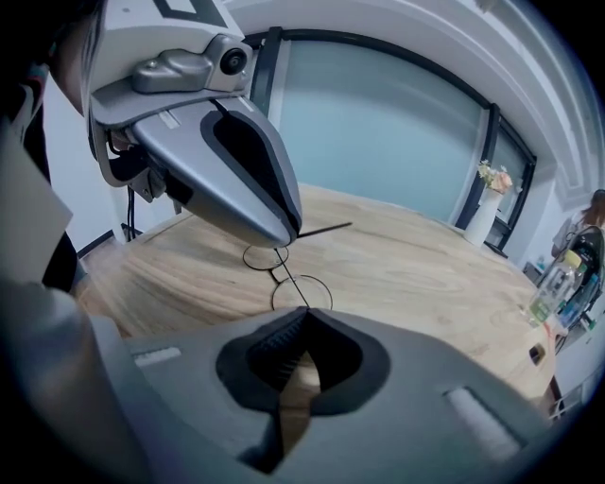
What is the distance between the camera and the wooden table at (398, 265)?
20.3 cm or so.
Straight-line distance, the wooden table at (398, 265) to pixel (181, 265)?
It comes to 30.0 cm.
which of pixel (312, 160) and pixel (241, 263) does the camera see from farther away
Pixel (312, 160) is deeper.
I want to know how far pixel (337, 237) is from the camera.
Somewhere near 24.9 cm.
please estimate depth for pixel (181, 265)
13.4 cm from the camera.
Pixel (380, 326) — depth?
Somewhere near 6.8 cm.
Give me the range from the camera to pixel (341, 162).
It's 88.2 cm away.
